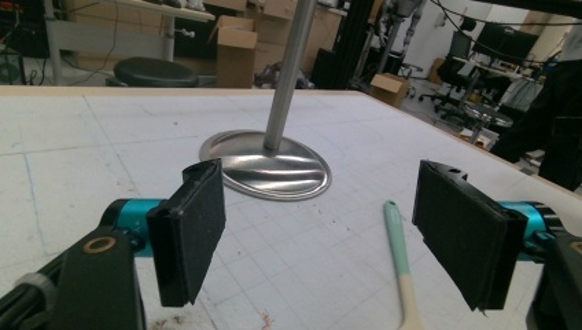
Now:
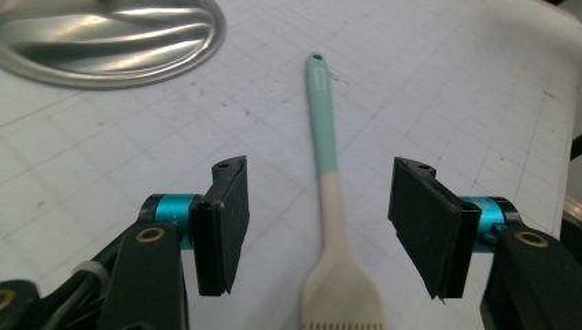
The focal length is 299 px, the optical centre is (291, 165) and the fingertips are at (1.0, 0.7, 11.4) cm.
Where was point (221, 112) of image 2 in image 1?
[332, 225]
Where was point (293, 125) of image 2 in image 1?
[378, 242]
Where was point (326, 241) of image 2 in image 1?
[405, 317]
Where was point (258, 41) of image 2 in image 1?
[352, 188]
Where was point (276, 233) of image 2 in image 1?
[371, 303]
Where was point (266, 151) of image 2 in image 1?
[362, 254]
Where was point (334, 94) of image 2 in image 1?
[404, 228]
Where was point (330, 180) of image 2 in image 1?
[405, 279]
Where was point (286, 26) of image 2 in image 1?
[369, 181]
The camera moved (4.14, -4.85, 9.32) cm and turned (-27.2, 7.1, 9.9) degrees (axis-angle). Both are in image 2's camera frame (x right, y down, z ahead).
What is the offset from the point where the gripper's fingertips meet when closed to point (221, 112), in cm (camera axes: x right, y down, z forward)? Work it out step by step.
In image 1: (332, 225)
Lens distortion: small
Corrected for the turn = (332, 225) rotated by (27.2, -7.1, -9.9) degrees = (292, 76)
Disparity in x = 292 - 221 = 71 px
Pixels from centre = 292 - 291 = 1 px
Depth = (focal length × move right - pixels from centre × move ahead) / disparity = (299 × 4.14 - 1 × 9.32) / 71 = (1237.86 - 9.32) / 71 = 1228.54 / 71 = 17.3 cm
Right of the camera = (x - centre x) × depth / focal length = (221 - 291) × 17.3 / 299 = -4.1 cm
Down from the camera = (y - centre y) × depth / focal length = (112 - 165) × 17.3 / 299 = -3.1 cm
Offset = (right, down, depth) - fingertips = (-4.1, -3.1, 17.3) - (1.0, 0.7, 11.4) = (-5.1, -3.8, 5.9) cm
Between the fingers? no
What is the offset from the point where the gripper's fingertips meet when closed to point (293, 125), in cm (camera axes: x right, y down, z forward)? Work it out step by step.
In image 1: (378, 242)
Lens distortion: small
Corrected for the turn = (378, 242) rotated by (27.2, -7.1, -9.9) degrees = (338, 85)
Disparity in x = 338 - 293 = 45 px
Pixels from centre = 338 - 291 = 47 px
Depth = (focal length × move right - pixels from centre × move ahead) / disparity = (299 × 4.14 - 47 × 9.32) / 45 = (1237.86 - 438.04) / 45 = 799.82 / 45 = 17.8 cm
Right of the camera = (x - centre x) × depth / focal length = (293 - 291) × 17.8 / 299 = 0.1 cm
Down from the camera = (y - centre y) × depth / focal length = (125 - 165) × 17.8 / 299 = -2.4 cm
Offset = (right, down, depth) - fingertips = (0.1, -2.4, 17.8) - (1.0, 0.7, 11.4) = (-0.9, -3.1, 6.4) cm
Between the fingers? no
